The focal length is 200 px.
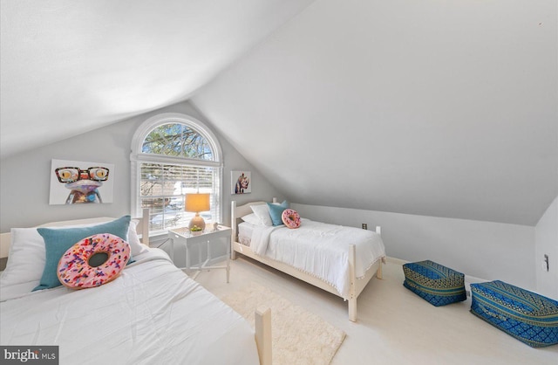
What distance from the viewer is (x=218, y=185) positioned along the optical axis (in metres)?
3.33

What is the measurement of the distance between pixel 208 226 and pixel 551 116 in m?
3.56

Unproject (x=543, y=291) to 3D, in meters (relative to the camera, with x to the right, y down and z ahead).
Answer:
(2.87, 1.18, 2.13)

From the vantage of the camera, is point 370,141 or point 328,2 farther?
point 370,141

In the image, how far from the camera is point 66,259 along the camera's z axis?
1320 mm

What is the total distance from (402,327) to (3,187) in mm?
3835

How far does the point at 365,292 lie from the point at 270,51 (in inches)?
114

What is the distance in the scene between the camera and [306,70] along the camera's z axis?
188 centimetres

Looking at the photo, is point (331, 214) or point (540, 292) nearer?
point (540, 292)

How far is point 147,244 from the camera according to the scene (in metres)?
2.29

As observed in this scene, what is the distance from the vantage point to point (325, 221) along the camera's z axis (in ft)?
13.6

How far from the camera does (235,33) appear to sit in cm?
133

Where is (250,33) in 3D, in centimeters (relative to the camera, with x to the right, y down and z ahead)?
(-21, -110, 145)

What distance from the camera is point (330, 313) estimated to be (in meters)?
2.03

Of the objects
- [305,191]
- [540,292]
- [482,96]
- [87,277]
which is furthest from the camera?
[305,191]

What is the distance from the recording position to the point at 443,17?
4.13 ft

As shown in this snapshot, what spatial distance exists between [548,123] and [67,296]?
11.5 feet

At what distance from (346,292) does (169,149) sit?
287cm

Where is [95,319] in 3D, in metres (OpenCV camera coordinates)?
(-0.91, 0.67, 0.97)

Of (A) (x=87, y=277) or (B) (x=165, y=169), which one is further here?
(B) (x=165, y=169)

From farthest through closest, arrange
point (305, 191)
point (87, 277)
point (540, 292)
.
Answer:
point (305, 191), point (540, 292), point (87, 277)

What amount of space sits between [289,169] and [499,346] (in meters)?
2.91

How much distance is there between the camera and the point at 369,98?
6.15ft
